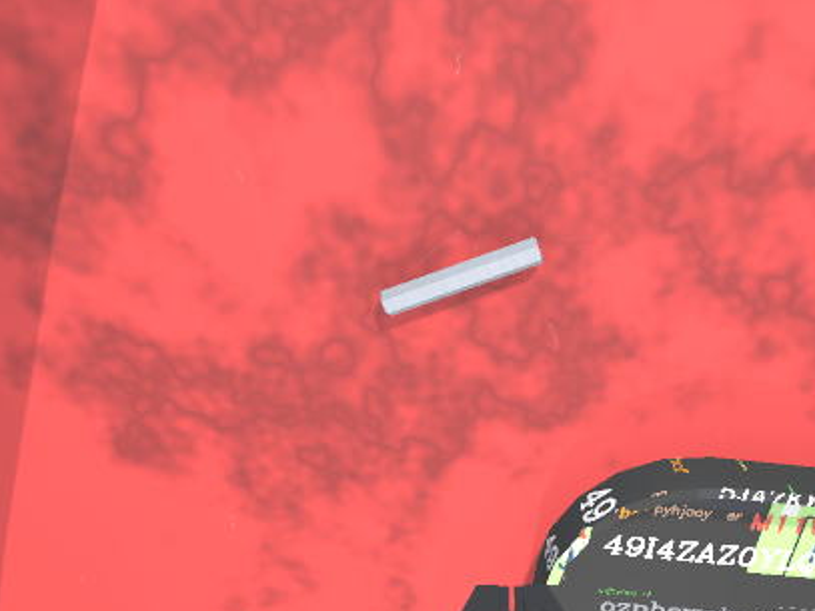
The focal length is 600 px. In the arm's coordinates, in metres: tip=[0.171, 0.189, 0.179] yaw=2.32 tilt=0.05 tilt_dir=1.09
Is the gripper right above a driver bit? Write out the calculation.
Driver bit: pixel (461, 277)
Spot straight below the gripper: (504, 392)
Gap right in the picture ≈ -0.011 m
Gap up in the picture ≈ 0.043 m
Picture right, in the arm's axes = (cos(yaw), sin(yaw)) = (cos(2.32), sin(2.32)) = (-0.681, 0.732)
Picture up, in the arm's axes = (-sin(yaw), cos(yaw)) = (-0.732, -0.681)
Move = gap right × picture right + gap up × picture up = -0.011 × (-0.681, 0.732) + 0.043 × (-0.732, -0.681) = (-0.024, -0.037) m
New position = tip + move = (0.171, 0.189) + (-0.024, -0.037) = (0.147, 0.152) m
Distance to move = √((-0.024)² + (-0.037)²) = 0.044 m
Lined up (within 0.02 m)? 0.044 ≥ 0.02, so no
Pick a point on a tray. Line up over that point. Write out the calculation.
Tray: pixel (789, 601)
Spot straight below the gripper: (504, 392)
Gap right in the picture ≈ 0.112 m
Gap up in the picture ≈ -0.097 m
Picture right, in the arm's axes = (cos(yaw), sin(yaw)) = (cos(2.32), sin(2.32)) = (-0.681, 0.732)
Picture up, in the arm's axes = (-sin(yaw), cos(yaw)) = (-0.732, -0.681)
Move = gap right × picture right + gap up × picture up = 0.112 × (-0.681, 0.732) + (-0.097) × (-0.732, -0.681) = (-0.005, 0.148) m
New position = tip + move = (0.171, 0.189) + (-0.005, 0.148) = (0.166, 0.337) m
Distance to move = √((-0.005)² + 0.148²) = 0.148 m
Lined up before moving (within 0.02 m)? 0.148 ≥ 0.02, so no
